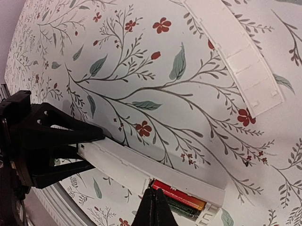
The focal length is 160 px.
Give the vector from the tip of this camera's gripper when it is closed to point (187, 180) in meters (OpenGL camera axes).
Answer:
(0.027, -0.001, -0.023)

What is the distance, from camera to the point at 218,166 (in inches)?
4.56

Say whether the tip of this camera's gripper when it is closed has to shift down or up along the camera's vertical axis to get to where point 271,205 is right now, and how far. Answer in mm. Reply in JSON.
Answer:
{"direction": "down", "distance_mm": 27}

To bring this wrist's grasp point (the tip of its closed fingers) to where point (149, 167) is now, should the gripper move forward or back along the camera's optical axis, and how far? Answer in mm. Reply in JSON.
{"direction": "forward", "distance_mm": 30}

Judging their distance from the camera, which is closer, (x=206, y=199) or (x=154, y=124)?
(x=206, y=199)

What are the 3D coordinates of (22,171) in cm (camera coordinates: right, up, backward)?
(-12.3, -5.7, -11.1)

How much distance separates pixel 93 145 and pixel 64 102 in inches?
3.89

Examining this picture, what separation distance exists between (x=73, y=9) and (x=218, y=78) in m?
0.227

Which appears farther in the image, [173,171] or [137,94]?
[137,94]

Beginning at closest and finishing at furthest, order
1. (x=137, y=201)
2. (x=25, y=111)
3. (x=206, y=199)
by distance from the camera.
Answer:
(x=206, y=199)
(x=25, y=111)
(x=137, y=201)

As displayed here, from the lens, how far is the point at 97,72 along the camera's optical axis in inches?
6.62

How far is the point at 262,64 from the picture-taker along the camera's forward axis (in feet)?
0.312

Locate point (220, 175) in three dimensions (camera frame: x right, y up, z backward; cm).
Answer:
(5.6, -5.2, -11.5)

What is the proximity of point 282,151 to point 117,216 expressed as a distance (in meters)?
0.193

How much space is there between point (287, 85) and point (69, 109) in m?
0.237

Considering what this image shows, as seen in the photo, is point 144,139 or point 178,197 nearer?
point 178,197

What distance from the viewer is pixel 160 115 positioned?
13.7 cm

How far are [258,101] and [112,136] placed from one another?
0.139 metres

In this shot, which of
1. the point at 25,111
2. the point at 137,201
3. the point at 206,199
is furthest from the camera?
the point at 137,201

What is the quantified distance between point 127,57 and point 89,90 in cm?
6.2

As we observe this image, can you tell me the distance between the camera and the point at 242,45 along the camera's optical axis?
0.101 metres

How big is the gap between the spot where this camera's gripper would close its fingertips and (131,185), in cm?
3.9

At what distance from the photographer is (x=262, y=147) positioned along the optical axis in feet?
0.326

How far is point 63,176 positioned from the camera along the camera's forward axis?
0.449ft

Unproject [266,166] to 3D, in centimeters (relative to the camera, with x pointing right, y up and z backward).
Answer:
(8.9, -4.2, -9.8)

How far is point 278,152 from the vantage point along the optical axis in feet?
0.306

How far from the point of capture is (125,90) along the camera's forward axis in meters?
0.152
